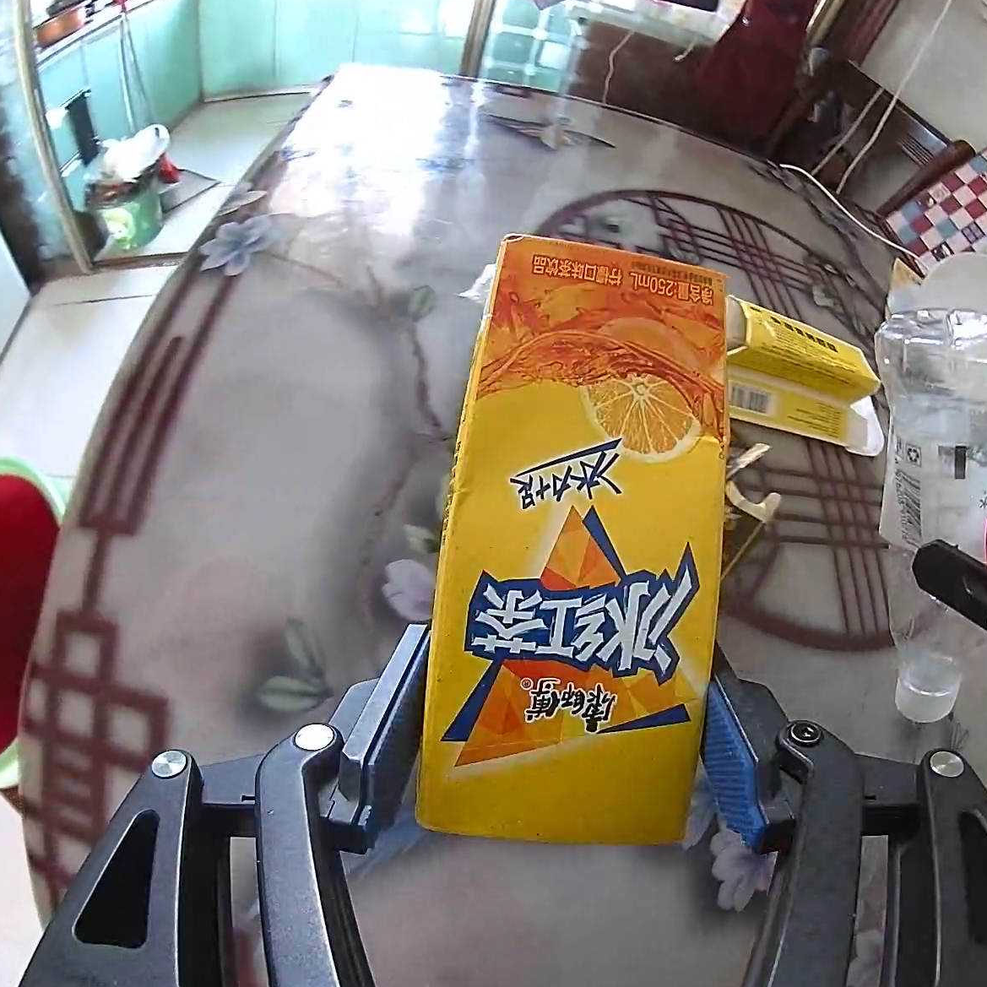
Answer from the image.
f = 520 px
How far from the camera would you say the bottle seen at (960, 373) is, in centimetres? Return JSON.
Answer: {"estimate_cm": 11.7}
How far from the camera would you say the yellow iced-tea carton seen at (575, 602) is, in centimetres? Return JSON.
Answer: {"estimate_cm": 9.3}
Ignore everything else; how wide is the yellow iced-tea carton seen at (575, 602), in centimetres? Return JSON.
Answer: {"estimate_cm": 5.3}
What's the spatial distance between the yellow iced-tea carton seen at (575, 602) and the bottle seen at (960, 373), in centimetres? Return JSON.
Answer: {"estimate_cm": 13.2}
